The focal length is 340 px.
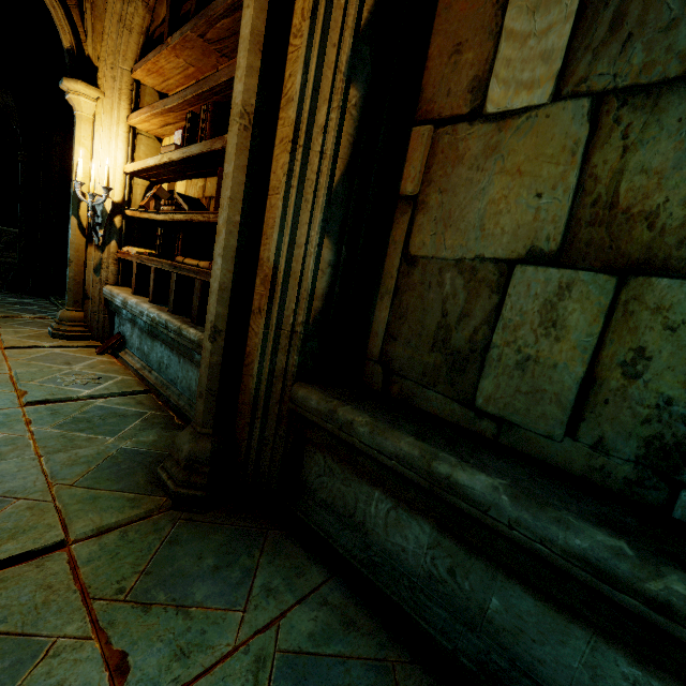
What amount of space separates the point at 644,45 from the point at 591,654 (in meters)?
2.31

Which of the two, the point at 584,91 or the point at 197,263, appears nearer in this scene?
the point at 584,91

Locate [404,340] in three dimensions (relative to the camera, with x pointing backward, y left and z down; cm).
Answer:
(-210, -38, -2)

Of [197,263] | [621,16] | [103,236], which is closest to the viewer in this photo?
[621,16]

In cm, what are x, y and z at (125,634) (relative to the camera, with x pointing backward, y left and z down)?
(-134, 85, 113)

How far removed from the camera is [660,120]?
1.33 meters

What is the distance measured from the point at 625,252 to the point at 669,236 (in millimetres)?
136

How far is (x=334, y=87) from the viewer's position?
1.81 m

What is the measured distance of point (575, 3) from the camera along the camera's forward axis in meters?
1.52

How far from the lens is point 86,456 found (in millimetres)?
2314

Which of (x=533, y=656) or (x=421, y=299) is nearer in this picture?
(x=533, y=656)

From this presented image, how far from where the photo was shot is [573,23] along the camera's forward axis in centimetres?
152

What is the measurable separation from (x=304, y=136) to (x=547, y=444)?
6.43 ft

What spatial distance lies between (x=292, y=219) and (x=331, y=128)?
0.52 metres

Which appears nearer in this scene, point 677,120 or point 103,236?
point 677,120

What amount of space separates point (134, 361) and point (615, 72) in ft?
15.8

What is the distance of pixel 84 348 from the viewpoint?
14.9 feet

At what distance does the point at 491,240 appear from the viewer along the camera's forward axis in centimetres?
176

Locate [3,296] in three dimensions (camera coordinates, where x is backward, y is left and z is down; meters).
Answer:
(-6.83, 6.76, -0.93)

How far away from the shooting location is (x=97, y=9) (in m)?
4.10

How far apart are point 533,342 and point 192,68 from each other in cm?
458

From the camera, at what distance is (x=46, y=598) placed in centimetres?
141

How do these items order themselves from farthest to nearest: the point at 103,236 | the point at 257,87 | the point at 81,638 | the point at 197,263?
the point at 103,236, the point at 197,263, the point at 257,87, the point at 81,638
